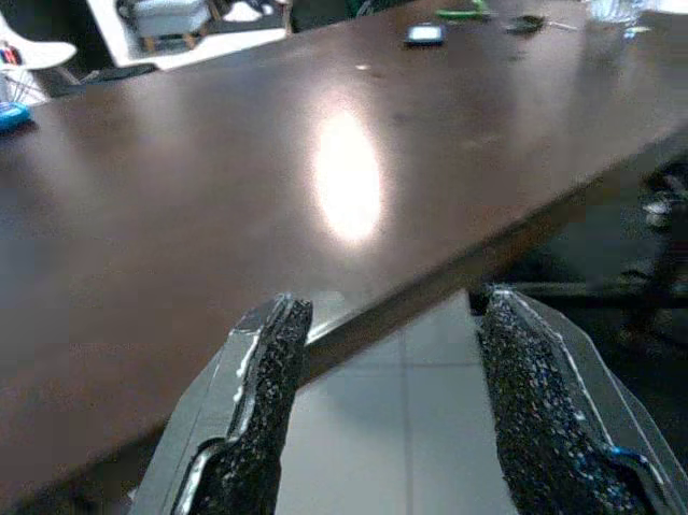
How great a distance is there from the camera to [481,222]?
286 mm

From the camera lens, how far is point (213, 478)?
0.063 metres

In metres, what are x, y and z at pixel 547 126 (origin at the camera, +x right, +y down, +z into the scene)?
(0.182, -0.118, 0.386)

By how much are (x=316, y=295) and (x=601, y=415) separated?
19.3 centimetres

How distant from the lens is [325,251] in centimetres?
28.2

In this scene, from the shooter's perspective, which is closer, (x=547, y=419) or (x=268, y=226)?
(x=547, y=419)

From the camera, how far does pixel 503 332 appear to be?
0.095 metres

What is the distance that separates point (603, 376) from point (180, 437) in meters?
0.068

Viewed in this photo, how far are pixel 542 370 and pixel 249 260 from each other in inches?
8.95

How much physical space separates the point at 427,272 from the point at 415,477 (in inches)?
29.21

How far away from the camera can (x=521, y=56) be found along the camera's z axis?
0.556 meters

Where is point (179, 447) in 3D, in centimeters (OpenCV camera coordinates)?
(-2.4, 2.8, 6.4)

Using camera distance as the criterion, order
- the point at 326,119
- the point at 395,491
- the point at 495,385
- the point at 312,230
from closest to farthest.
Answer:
the point at 495,385
the point at 312,230
the point at 326,119
the point at 395,491

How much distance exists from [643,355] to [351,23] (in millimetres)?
955

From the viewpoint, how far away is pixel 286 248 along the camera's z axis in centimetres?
28.8

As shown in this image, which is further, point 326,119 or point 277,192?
point 326,119

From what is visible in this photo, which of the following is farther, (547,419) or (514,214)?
(514,214)

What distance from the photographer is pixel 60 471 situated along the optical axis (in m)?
0.183

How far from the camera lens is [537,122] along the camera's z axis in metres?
0.395

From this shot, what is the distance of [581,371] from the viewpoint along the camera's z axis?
0.072 metres

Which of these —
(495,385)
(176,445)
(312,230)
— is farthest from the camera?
(312,230)

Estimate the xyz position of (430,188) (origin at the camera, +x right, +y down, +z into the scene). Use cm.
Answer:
(6.4, -5.2, 32.6)

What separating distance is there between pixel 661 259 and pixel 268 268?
0.978 meters
